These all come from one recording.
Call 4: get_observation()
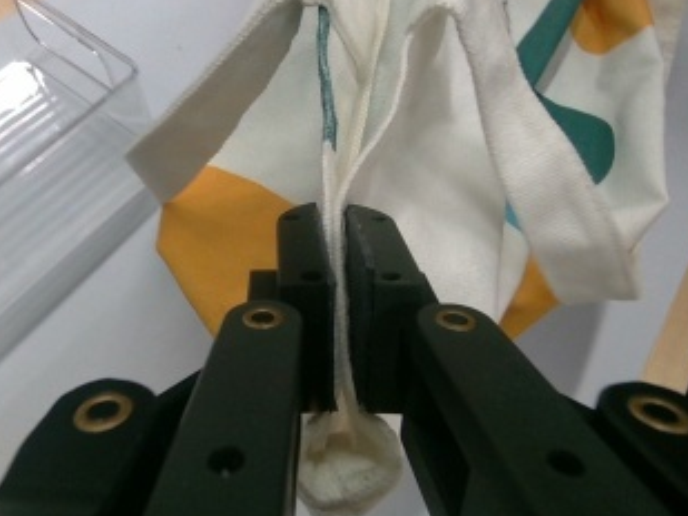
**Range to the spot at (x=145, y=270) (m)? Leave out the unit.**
0.272

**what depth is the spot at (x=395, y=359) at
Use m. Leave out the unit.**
0.088

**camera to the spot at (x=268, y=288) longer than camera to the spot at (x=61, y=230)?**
no

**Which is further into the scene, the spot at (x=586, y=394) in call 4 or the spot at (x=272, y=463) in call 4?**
spot at (x=586, y=394) in call 4

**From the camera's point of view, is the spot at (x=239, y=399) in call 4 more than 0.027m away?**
yes

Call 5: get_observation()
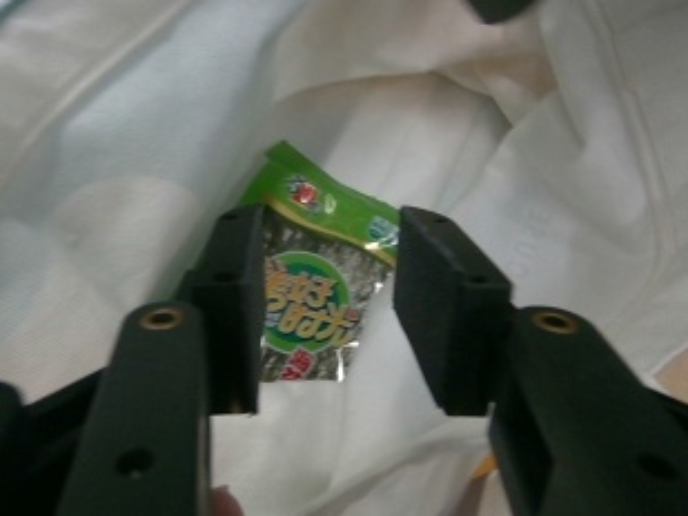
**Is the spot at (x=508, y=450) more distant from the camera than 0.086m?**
no

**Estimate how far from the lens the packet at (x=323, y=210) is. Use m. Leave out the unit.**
0.245

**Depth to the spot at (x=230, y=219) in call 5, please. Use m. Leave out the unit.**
0.112

